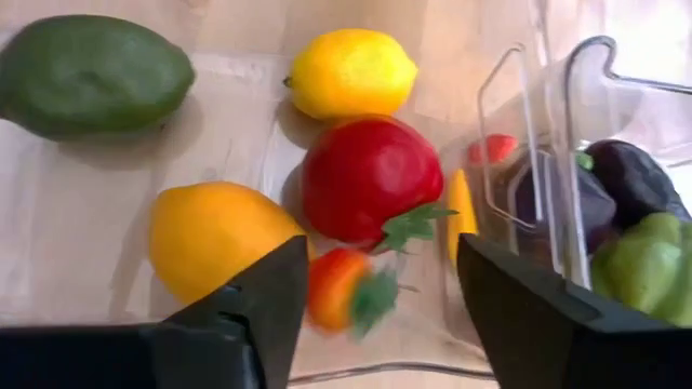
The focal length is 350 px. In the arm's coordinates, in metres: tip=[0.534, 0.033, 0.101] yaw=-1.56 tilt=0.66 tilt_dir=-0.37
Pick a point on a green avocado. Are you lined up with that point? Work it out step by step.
Green avocado: pixel (92, 74)
Spot straight below the gripper: (345, 262)
Offset right in the picture ≈ -0.104 m
Offset up in the picture ≈ 0.072 m
Picture right, in the arm's axes = (cos(yaw), sin(yaw)) = (cos(-1.56), sin(-1.56)) = (0.011, -1.000)
Picture up, in the arm's axes = (-sin(yaw), cos(yaw)) = (1.000, 0.011)
Move = offset right × picture right + offset up × picture up = -0.104 × (0.011, -1.000) + 0.072 × (1.000, 0.011) = (0.071, 0.105) m
Goal = tip + move = (0.534, 0.033) + (0.071, 0.105) = (0.605, 0.138) m
Length of the move = √(0.071² + 0.105²) = 0.127 m
Lined up (within 0.02 m)? 0.127 ≥ 0.02, so no
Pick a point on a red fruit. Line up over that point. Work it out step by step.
Red fruit: pixel (368, 175)
Spot straight below the gripper: (345, 262)
Offset right in the picture ≈ 0.008 m
Offset up in the picture ≈ 0.036 m
Picture right, in the arm's axes = (cos(yaw), sin(yaw)) = (cos(-1.56), sin(-1.56)) = (0.011, -1.000)
Picture up, in the arm's axes = (-sin(yaw), cos(yaw)) = (1.000, 0.011)
Move = offset right × picture right + offset up × picture up = 0.008 × (0.011, -1.000) + 0.036 × (1.000, 0.011) = (0.036, -0.008) m
Goal = tip + move = (0.534, 0.033) + (0.036, -0.008) = (0.570, 0.025) m
Length of the move = √(0.036² + (-0.008)²) = 0.037 m
Lined up already (within 0.02 m)? 0.037 ≥ 0.02, so no
